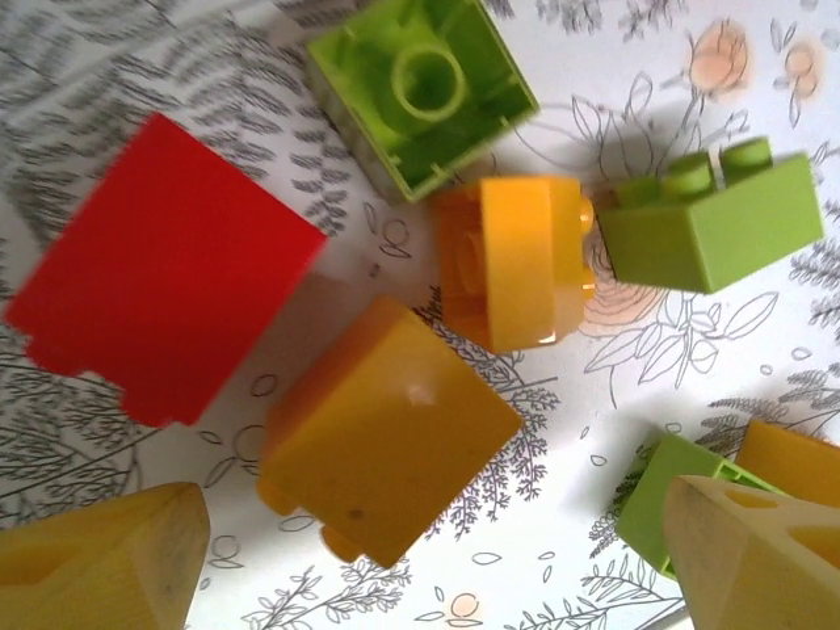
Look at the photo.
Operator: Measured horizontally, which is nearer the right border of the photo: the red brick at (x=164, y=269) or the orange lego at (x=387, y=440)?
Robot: the orange lego
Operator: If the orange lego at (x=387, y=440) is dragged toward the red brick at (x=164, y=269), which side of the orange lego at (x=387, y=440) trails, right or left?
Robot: right
